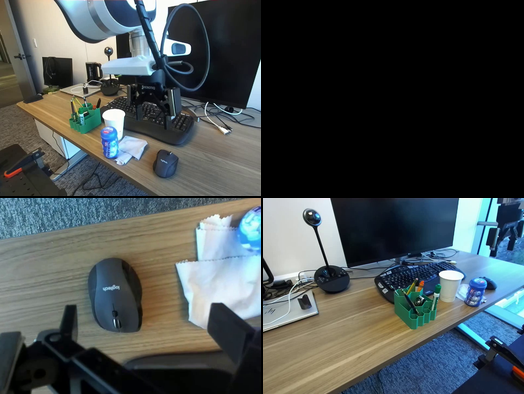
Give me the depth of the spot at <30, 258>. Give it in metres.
0.32

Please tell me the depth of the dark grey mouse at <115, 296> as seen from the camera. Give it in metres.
0.29

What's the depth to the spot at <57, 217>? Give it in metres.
0.99

